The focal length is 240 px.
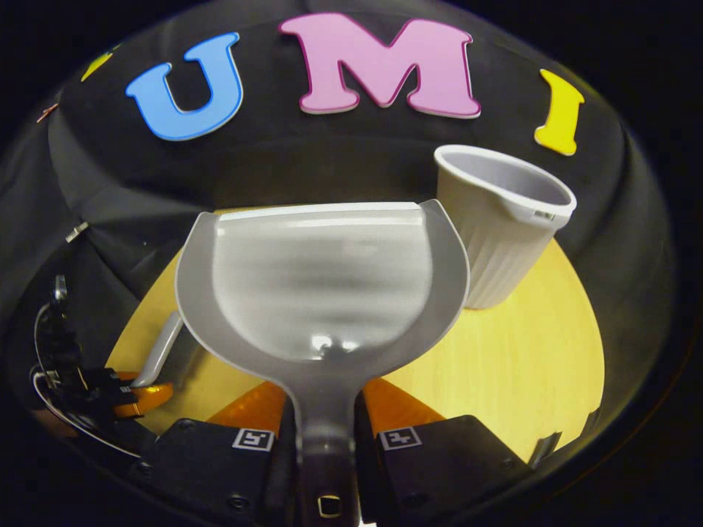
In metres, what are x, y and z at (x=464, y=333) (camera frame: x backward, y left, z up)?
(-0.342, -0.192, -0.128)

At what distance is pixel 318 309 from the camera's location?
15.8 cm

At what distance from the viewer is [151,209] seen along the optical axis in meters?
0.573

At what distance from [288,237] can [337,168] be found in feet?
1.380

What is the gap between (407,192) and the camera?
571 millimetres

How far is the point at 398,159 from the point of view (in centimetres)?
48.1

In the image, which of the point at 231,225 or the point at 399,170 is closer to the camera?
the point at 231,225

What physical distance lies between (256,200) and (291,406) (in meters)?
0.663

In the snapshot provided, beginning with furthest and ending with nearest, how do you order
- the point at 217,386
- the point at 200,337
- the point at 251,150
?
the point at 251,150, the point at 217,386, the point at 200,337

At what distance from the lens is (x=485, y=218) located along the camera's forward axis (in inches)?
9.37

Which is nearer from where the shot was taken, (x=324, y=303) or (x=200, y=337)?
(x=200, y=337)

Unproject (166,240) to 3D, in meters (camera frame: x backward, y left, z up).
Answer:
(-0.658, 0.671, 0.104)

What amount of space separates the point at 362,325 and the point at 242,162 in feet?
1.847

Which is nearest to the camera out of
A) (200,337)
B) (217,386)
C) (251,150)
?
(200,337)

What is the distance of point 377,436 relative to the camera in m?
0.063

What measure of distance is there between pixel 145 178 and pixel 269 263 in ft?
2.508

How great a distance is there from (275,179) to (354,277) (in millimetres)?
510

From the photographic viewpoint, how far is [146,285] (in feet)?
2.189

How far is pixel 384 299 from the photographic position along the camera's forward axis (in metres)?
0.160

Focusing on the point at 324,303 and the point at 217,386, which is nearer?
the point at 324,303

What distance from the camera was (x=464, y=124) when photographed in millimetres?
367

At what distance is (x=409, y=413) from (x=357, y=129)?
0.517 m

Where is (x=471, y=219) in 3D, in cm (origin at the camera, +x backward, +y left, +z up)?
(-25.6, -14.9, 6.1)
